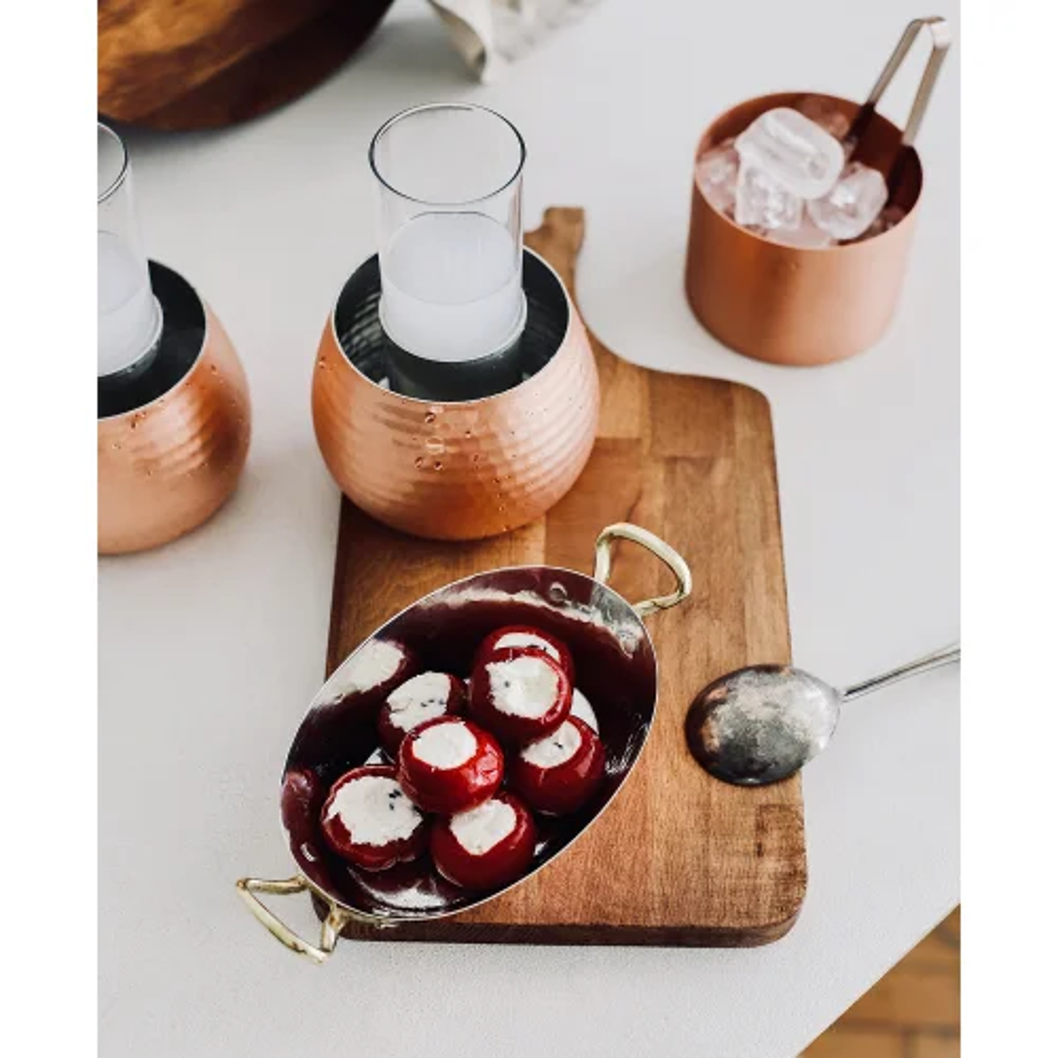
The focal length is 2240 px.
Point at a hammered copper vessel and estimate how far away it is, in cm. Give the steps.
Position in the image: (455, 436)
Edge pixels: (316, 426), (597, 415)
Size in the image = sqrt((597 - 316)^2 + (426 - 415)^2) = 281 px
True size ≈ 9.8 cm
Distance = focal length * true size / size in the image = 2240 * 9.8 / 281 = 78.1 cm
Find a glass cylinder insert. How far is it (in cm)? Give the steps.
Position in the image: (449, 231)
Edge pixels: (445, 104), (453, 362)
Size in the image = sqrt((453 - 445)^2 + (362 - 104)^2) = 258 px
True size ≈ 8.8 cm
Distance = focal length * true size / size in the image = 2240 * 8.8 / 258 = 76.4 cm
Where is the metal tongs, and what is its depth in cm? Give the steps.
Position in the image: (919, 98)
Edge pixels: (889, 199), (934, 15)
Size in the image = sqrt((934 - 889)^2 + (199 - 15)^2) = 189 px
True size ≈ 7.0 cm
Distance = focal length * true size / size in the image = 2240 * 7.0 / 189 = 83.0 cm
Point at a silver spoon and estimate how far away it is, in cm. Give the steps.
Position in the image: (777, 718)
Edge pixels: (690, 748), (959, 654)
Size in the image = sqrt((959 - 690)^2 + (748 - 654)^2) = 285 px
True size ≈ 9.7 cm
Distance = focal length * true size / size in the image = 2240 * 9.7 / 285 = 76.2 cm
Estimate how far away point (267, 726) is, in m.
0.782
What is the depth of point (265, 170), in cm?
95.0
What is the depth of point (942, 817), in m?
0.763
